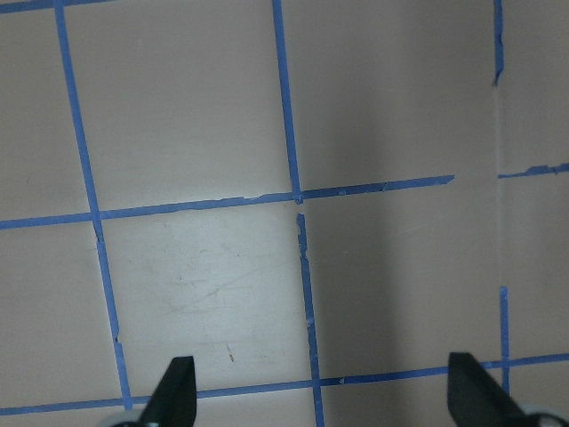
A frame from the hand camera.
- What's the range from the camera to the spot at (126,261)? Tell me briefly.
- The spot at (126,261) is at a depth of 49.7 centimetres.
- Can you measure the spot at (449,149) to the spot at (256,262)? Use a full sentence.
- The spot at (256,262) lies at a distance from the spot at (449,149) of about 26.4 centimetres.
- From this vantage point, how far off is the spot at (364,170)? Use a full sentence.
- The image puts the spot at (364,170) at a depth of 48.3 centimetres.
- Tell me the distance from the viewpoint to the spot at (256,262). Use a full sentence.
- In this image, the depth of the spot at (256,262) is roughly 49.9 centimetres.
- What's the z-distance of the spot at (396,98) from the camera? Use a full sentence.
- Measured from the camera, the spot at (396,98) is 47.1 centimetres away.
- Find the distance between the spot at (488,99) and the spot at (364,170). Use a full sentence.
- The real-world distance between the spot at (488,99) and the spot at (364,170) is approximately 16.2 centimetres.
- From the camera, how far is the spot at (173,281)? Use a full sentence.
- The distance between the lens and the spot at (173,281) is 50.1 centimetres.
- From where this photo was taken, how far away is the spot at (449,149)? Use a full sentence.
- The distance between the lens and the spot at (449,149) is 48.0 centimetres.
